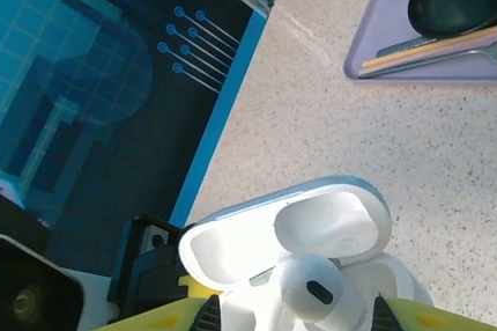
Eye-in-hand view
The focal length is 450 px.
(1) Forward gap along the approach axis between gripper tips and the charging case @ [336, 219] (mm)?
Solution: around 24 mm
(2) Forward gap along the approach axis between gripper tips and the white earbud (mm)?
Solution: around 19 mm
(3) Lining up with the charging case — what's the left/right and up/down move for the gripper (mm)?
Solution: right: 10 mm, up: 8 mm
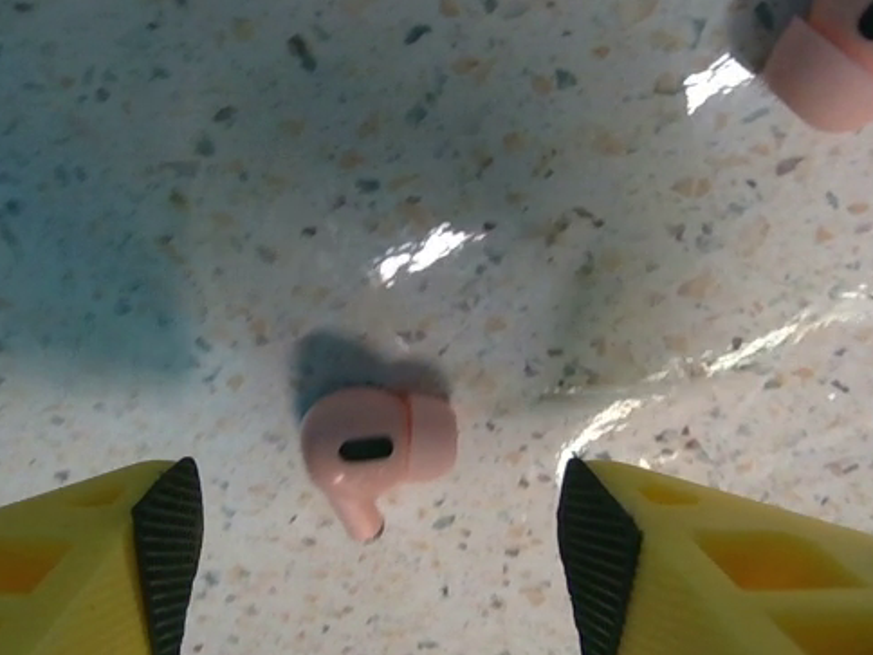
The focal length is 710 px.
(4) Lining up with the pink earbud @ [372, 439] — what's the left/right and up/down move for the gripper (mm)?
Solution: left: 1 mm, up: 6 mm
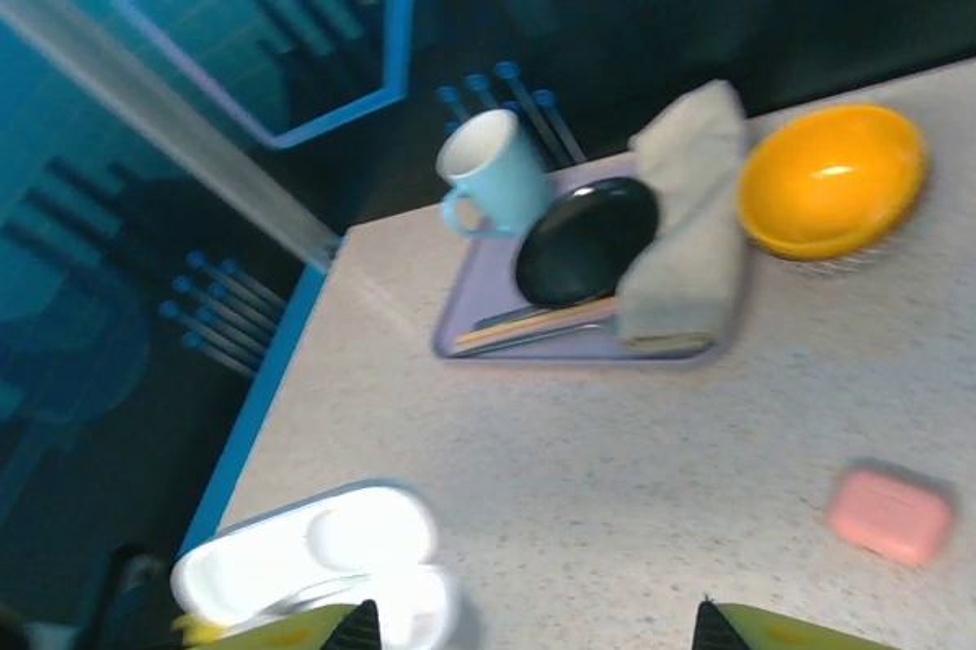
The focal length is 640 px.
(5) Lining up with the yellow bowl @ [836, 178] — what's the left/right and up/down move for the gripper (mm)?
Solution: right: 212 mm, up: 15 mm
